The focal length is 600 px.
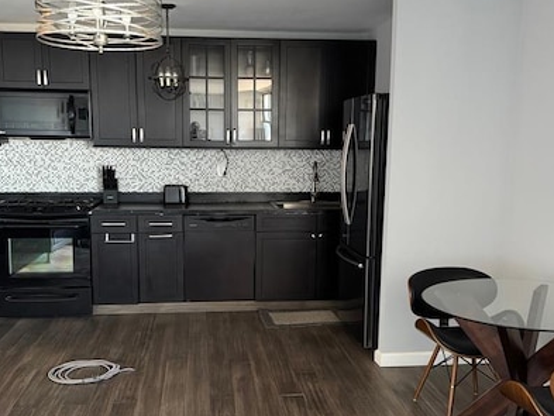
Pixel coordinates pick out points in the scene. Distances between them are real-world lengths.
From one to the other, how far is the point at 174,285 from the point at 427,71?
271 cm

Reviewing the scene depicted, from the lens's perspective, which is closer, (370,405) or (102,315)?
(370,405)

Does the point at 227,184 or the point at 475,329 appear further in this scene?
the point at 227,184

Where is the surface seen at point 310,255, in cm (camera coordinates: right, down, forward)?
(30, 42, 529)

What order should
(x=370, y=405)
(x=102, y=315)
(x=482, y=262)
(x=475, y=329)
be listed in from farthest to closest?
(x=102, y=315), (x=482, y=262), (x=370, y=405), (x=475, y=329)

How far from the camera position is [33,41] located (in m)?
5.14

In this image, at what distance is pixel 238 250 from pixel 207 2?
6.63 feet

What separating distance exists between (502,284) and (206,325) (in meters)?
2.49

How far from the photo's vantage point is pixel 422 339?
408 centimetres

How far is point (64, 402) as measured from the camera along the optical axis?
11.0 ft

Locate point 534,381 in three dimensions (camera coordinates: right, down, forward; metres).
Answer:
(1.17, 0.79, 2.74)

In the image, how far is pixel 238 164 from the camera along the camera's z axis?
575 centimetres

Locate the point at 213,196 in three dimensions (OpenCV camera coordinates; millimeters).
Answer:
(-604, -104, 5704)

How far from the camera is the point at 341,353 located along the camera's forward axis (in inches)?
167

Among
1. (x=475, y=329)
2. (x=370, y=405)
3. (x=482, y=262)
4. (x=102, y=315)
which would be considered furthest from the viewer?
(x=102, y=315)

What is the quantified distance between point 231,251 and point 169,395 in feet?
6.18

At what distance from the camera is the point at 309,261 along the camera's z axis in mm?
5292

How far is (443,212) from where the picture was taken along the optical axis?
13.0ft

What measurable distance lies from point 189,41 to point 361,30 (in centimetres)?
151

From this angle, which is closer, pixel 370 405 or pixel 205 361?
pixel 370 405

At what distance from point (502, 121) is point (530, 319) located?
5.80 ft

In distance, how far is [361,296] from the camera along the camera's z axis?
14.0 feet

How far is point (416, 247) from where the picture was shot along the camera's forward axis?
397 cm
